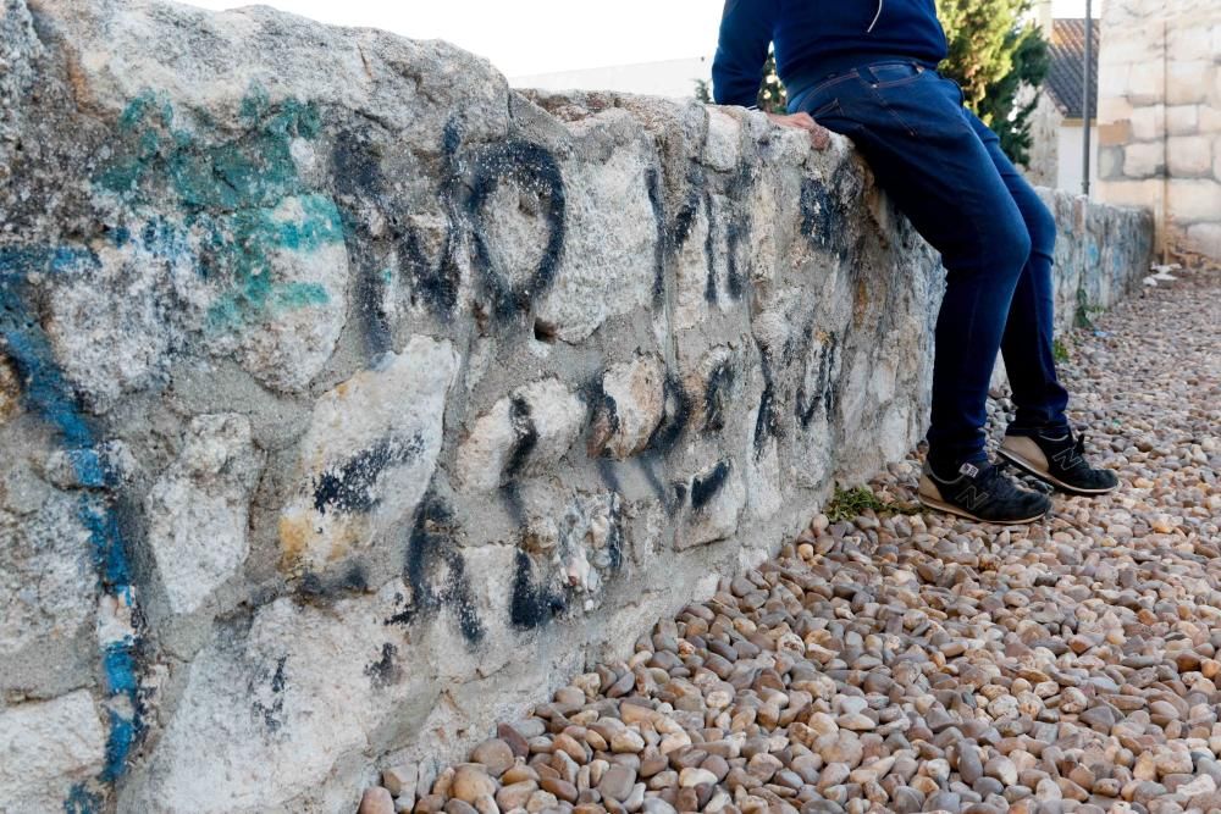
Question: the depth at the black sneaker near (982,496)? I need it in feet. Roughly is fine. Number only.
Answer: 11

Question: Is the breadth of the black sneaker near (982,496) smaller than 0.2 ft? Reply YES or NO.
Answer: NO

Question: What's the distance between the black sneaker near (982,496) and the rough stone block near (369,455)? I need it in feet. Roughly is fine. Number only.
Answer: 5

